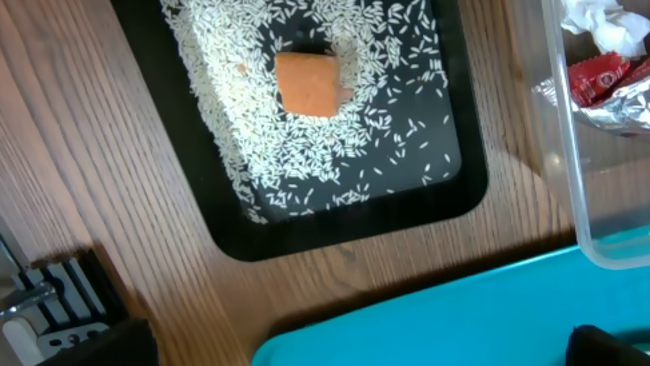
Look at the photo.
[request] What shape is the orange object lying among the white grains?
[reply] It is blocky and roughly square as seen from above.
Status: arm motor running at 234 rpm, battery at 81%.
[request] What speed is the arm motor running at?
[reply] The arm motor is running at 234 rpm.
[request] From the viewpoint of this shot, is the black tray at x=453, y=201 under 20 in away? (Y/N)
[reply] Y.
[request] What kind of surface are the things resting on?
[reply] They are resting on a brown surface with a wood grain pattern.
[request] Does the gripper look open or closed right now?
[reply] The gripper looks open, with its dark tips far apart at the lower left and lower right edges.
